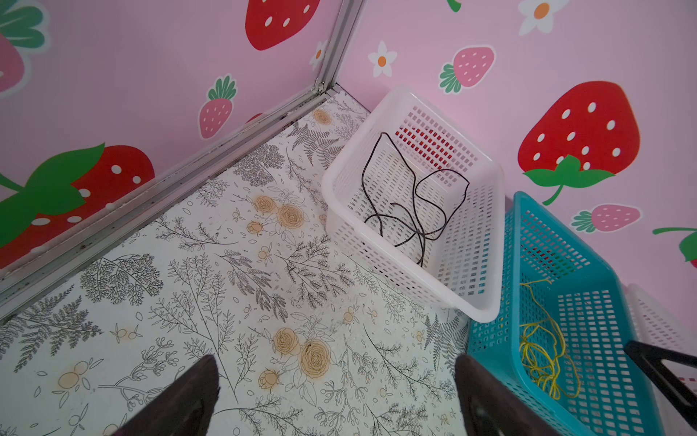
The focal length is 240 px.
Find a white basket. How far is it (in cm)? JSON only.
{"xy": [463, 259], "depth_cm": 38.4}
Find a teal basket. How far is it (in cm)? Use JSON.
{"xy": [613, 409], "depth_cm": 35.9}
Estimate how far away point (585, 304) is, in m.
0.475
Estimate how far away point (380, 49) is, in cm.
51.5
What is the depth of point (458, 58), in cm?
46.5
